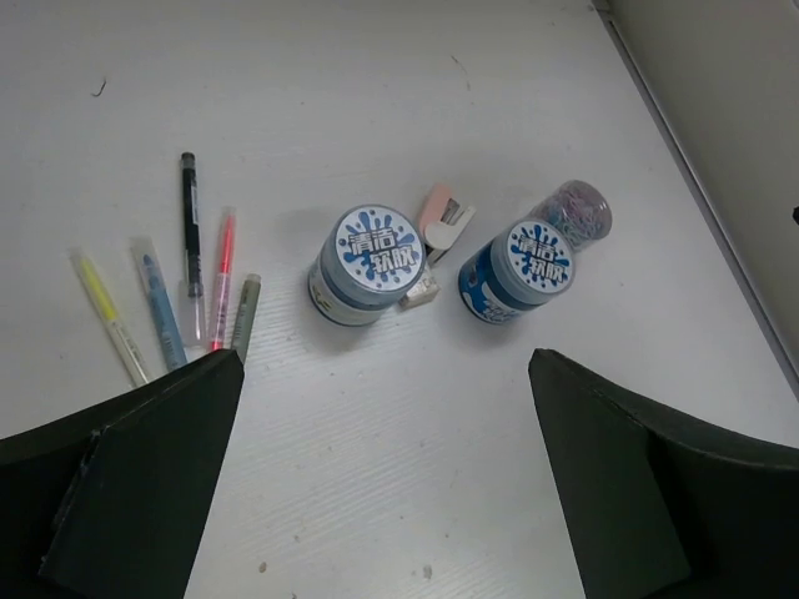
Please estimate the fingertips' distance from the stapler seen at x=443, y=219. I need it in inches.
roughly 10.5 inches
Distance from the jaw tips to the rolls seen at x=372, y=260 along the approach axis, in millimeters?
roughly 134 millimeters
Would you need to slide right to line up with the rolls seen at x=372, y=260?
no
